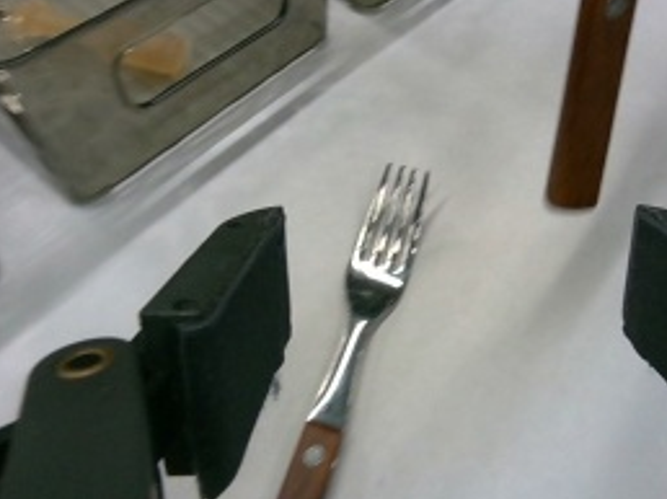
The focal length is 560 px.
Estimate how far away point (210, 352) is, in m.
0.067
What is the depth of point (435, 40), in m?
0.309
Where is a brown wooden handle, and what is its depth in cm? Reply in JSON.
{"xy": [606, 16], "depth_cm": 14.6}
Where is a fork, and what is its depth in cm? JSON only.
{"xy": [389, 236], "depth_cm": 23.6}
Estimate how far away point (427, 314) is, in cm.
21.9
